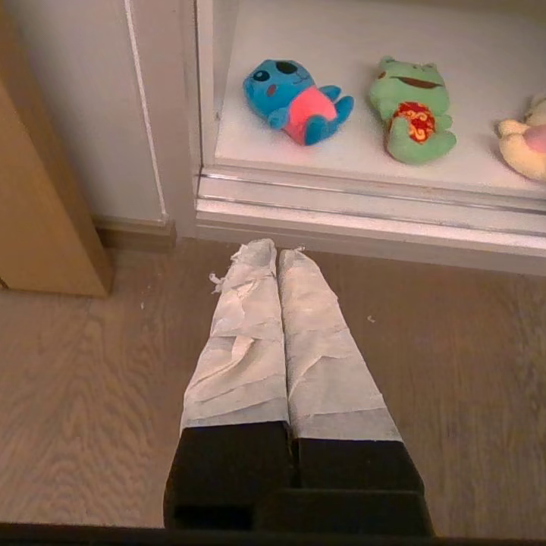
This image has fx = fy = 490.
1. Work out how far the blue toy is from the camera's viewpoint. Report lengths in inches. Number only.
30.7
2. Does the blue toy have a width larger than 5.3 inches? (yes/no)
No
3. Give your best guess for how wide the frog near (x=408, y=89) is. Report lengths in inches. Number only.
4.5
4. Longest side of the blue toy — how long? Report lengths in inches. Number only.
6.7
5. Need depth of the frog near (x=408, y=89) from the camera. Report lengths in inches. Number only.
31.2
